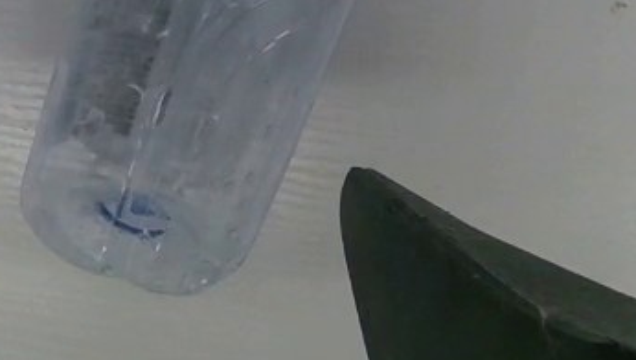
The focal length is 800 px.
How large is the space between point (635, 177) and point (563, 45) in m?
0.042

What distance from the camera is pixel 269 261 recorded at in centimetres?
22.6

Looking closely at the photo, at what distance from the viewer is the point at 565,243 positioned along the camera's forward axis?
23.2cm

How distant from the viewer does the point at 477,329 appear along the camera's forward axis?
0.095 meters

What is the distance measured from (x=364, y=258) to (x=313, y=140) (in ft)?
0.254

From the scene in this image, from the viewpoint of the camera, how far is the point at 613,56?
0.693 feet

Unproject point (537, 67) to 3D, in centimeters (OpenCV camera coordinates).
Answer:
(5.3, -2.9, 21.0)

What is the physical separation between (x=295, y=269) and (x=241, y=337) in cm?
2.7

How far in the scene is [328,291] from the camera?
9.12 inches

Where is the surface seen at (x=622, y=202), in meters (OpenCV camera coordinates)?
(0.076, 0.005, 0.229)

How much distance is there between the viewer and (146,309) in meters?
0.229

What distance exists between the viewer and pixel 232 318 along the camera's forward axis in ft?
0.763

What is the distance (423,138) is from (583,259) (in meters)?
0.056

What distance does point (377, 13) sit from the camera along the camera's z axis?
200 millimetres

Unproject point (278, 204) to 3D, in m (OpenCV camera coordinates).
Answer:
(-0.012, 0.006, 0.219)

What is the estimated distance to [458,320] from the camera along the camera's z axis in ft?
0.329
